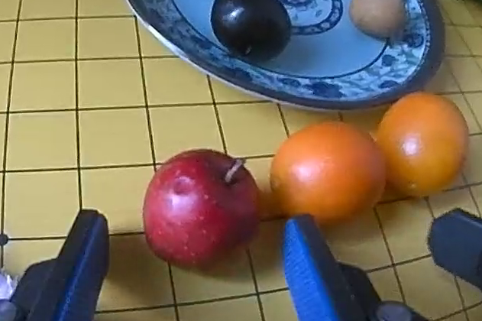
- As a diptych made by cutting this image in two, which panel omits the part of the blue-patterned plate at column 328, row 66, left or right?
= left
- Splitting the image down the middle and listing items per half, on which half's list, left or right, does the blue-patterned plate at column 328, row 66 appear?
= right
